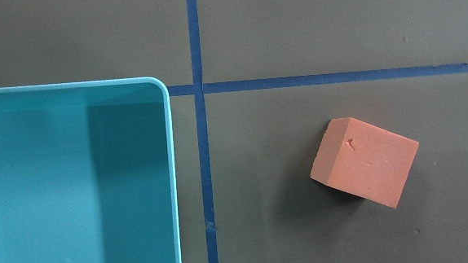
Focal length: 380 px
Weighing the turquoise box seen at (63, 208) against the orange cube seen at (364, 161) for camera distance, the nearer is the orange cube.
